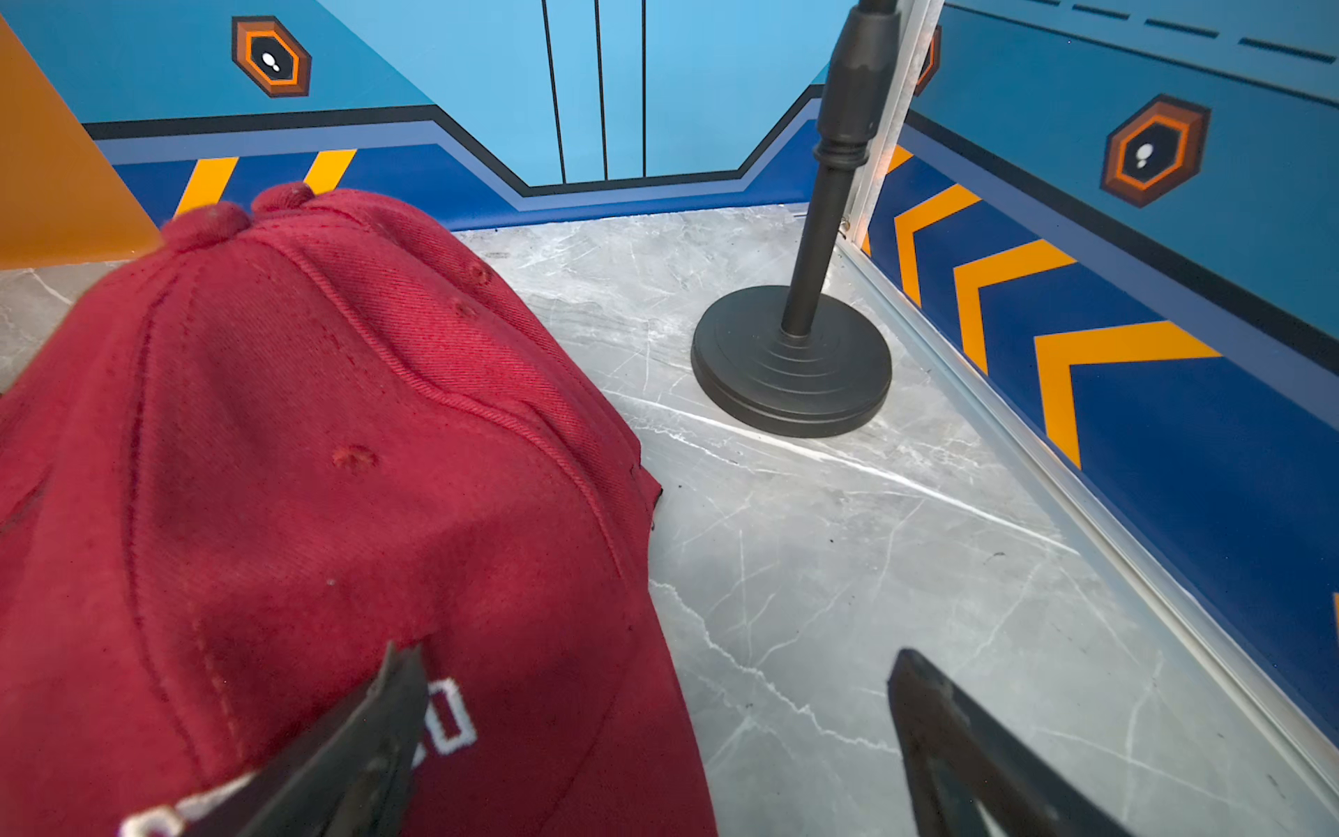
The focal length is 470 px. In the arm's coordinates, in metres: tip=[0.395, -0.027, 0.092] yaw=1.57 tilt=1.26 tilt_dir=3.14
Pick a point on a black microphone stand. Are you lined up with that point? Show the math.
Black microphone stand: at (795, 363)
Where the gripper would land if it went straight down: (655, 768)
Error right in the image ≈ 0.074 m
Error up in the image ≈ 0.169 m
Image right, in the arm's axes = (cos(yaw), sin(yaw)) = (cos(1.57), sin(1.57)) = (0.001, 1.000)
Image up, in the arm's axes = (-sin(yaw), cos(yaw)) = (-1.000, 0.001)
Move = error right × image right + error up × image up = 0.074 × (0.001, 1.000) + 0.169 × (-1.000, 0.001) = (-0.169, 0.074) m
Goal = tip + move = (0.395, -0.027) + (-0.169, 0.074) = (0.226, 0.047) m
Distance to move = √((-0.169)² + 0.074²) = 0.184 m
Lined up (within 0.02 m)? 0.184 ≥ 0.02, so no
